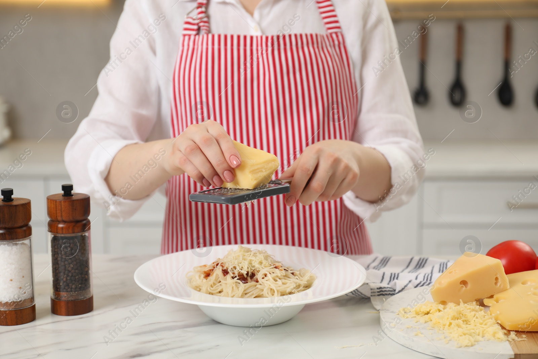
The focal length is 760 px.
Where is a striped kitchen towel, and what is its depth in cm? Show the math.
Position in the image: (396, 275)
Opposite edges: (348, 294), (453, 261)
Size in the image = sqrt((453 - 348)^2 + (294 - 261)^2) = 110 px
Actual size: about 14.4 cm
Depth = focal length * actual size / size in the image = 760 * 14.4 / 110 = 99.5 cm
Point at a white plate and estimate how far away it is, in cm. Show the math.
Position in the image: (251, 309)
Opposite edges: (136, 283), (363, 280)
Size in the image = sqrt((363 - 136)^2 + (283 - 280)^2) = 227 px
Actual size: about 27.3 cm
Depth = focal length * actual size / size in the image = 760 * 27.3 / 227 = 91.4 cm
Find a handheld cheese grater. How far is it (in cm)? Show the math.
Position in the image: (240, 193)
Opposite edges: (189, 200), (289, 188)
Size in the image = sqrt((289 - 189)^2 + (200 - 188)^2) = 101 px
Actual size: about 11.5 cm
Depth = focal length * actual size / size in the image = 760 * 11.5 / 101 = 86.5 cm
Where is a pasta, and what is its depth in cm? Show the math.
Position in the image: (248, 277)
Opposite edges: (186, 275), (315, 278)
Size in the image = sqrt((315 - 186)^2 + (278 - 275)^2) = 129 px
Actual size: about 15.7 cm
Depth = focal length * actual size / size in the image = 760 * 15.7 / 129 = 92.5 cm
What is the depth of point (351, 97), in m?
1.207
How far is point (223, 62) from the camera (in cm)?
116.5
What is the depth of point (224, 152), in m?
0.895
